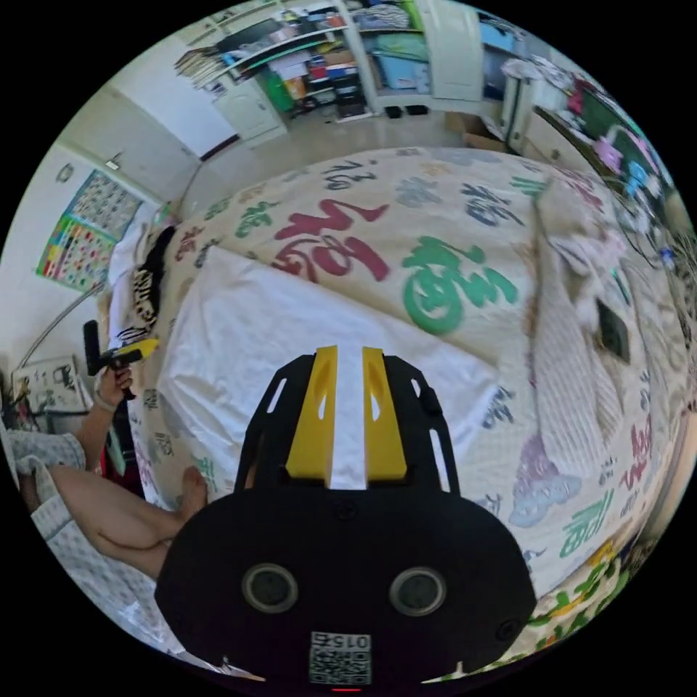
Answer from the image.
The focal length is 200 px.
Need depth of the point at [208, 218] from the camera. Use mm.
Approx. 410 millimeters.
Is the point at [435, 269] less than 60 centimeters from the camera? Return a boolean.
True
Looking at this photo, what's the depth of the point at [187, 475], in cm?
Approx. 35.1 centimeters.
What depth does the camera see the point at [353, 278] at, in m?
Approx. 0.284 meters.
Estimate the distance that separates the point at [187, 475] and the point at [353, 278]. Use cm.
Approx. 56.5 centimeters.
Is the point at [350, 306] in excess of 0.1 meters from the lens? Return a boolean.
True
